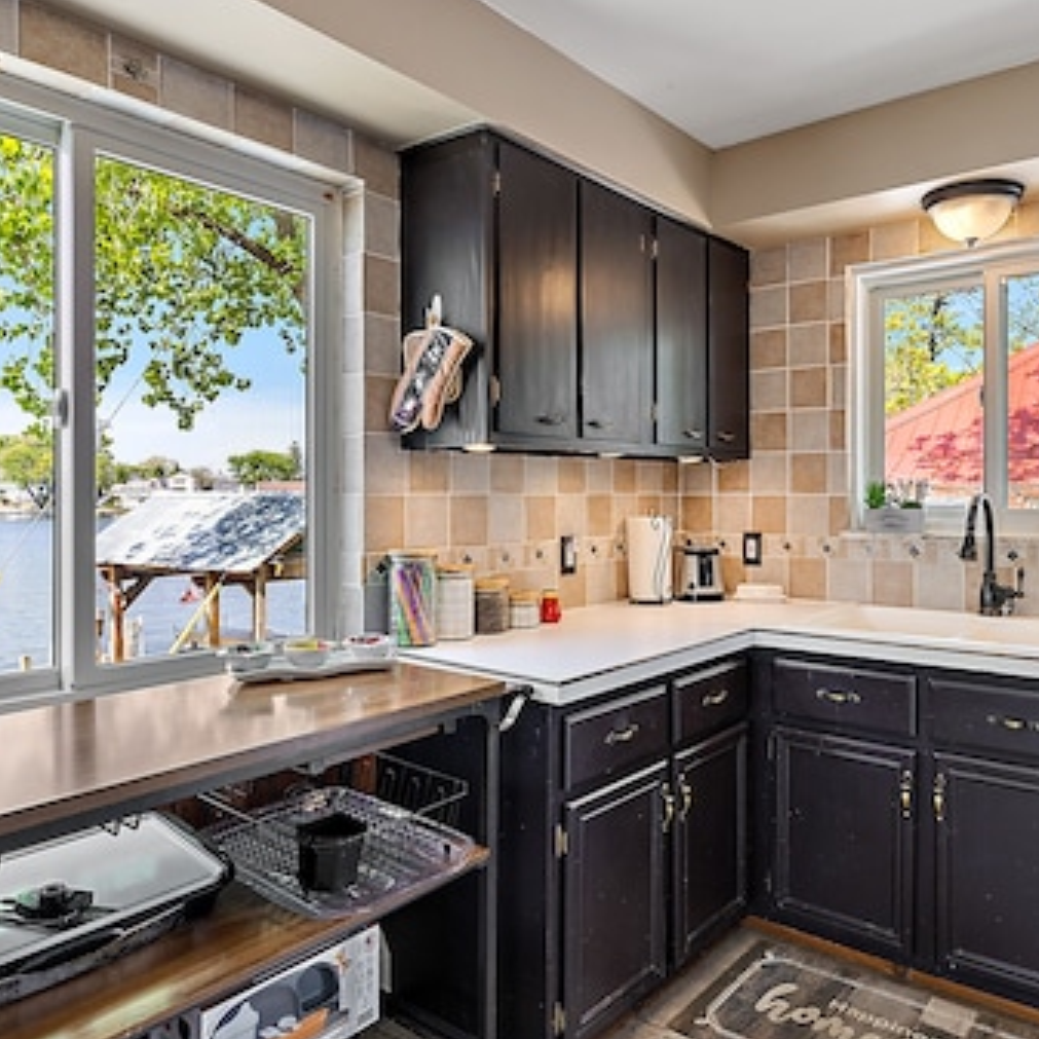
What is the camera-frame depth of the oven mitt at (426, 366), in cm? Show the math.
Edge pixels: (439, 296), (403, 435)
Physical size across the line of sight ≈ 37.3 cm
Size in pixels = √((439 - 403)² + (435 - 296)²) = 144 px
Focal length ≈ 910 px
Distance from the camera = focal length × physical size / size in pixels = 910 × 37.3 / 144 = 235.7 cm
